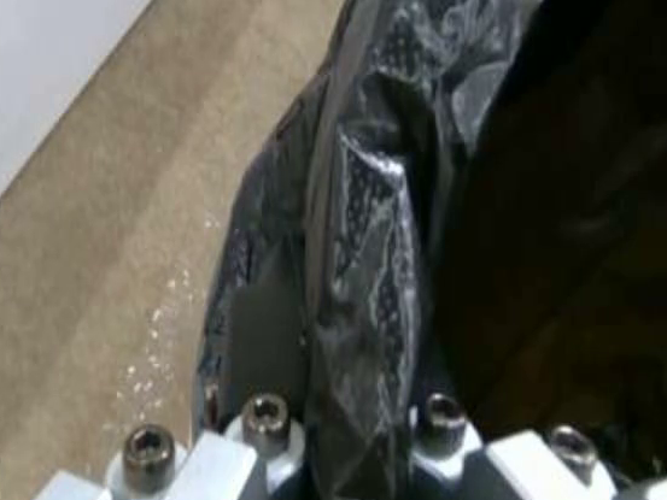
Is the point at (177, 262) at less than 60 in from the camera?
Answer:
yep
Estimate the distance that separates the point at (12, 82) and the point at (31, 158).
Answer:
roughly 4.5 in
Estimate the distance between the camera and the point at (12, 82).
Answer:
roughly 23.1 in
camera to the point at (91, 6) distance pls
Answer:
roughly 27.8 in
